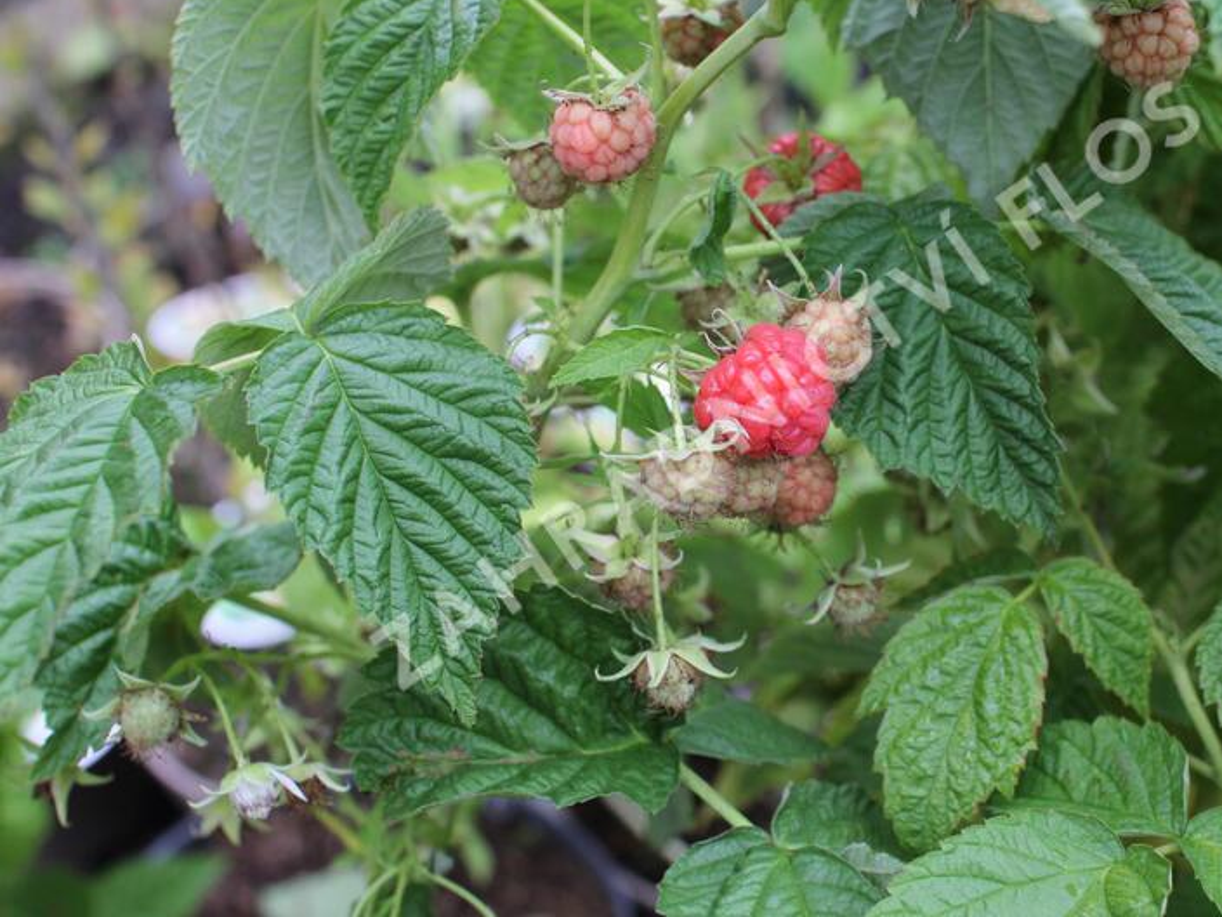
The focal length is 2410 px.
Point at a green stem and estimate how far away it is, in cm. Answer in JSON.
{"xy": [658, 153], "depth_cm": 37.9}
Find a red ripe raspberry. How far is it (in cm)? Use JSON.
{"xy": [769, 393], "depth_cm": 35.4}
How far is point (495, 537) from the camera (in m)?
0.36
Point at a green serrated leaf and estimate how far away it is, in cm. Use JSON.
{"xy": [401, 476], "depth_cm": 36.1}
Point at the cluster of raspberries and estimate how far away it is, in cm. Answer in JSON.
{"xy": [768, 421], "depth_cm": 35.4}
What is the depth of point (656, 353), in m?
0.36
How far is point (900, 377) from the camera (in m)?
0.39
